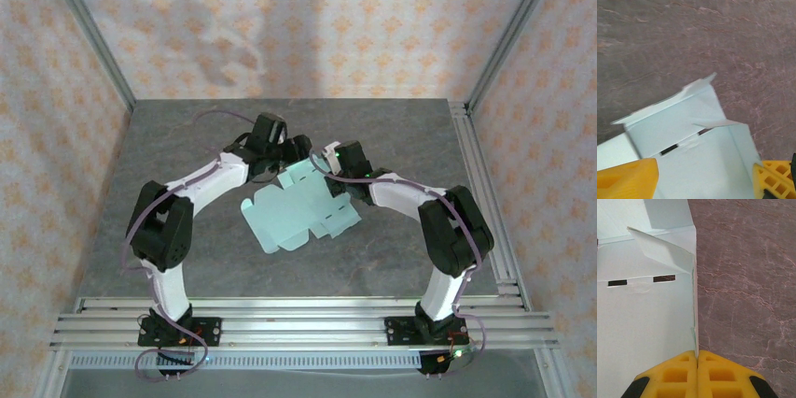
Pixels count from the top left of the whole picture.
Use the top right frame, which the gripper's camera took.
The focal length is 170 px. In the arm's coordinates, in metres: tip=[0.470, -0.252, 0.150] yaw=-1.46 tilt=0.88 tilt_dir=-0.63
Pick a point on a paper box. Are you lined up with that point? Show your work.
Paper box: at (697, 145)
Spot straight below the gripper: (655, 143)
Error right in the image ~ 0.046 m
Error up in the image ~ -0.004 m
Image right, in the arm's axes = (cos(yaw), sin(yaw)) = (cos(-1.46), sin(-1.46)) = (0.111, -0.994)
Image up, in the arm's axes = (-sin(yaw), cos(yaw)) = (0.994, 0.111)
Move = error right * image right + error up * image up = 0.046 * (0.111, -0.994) + (-0.004) * (0.994, 0.111) = (0.001, -0.046) m
New position = tip + move = (0.470, -0.252) + (0.001, -0.046) = (0.471, -0.298) m
Length of the move = sqrt(0.001**2 + (-0.046)**2) = 0.046 m
Lined up (within 0.02 m)? 0.046 >= 0.02, so no
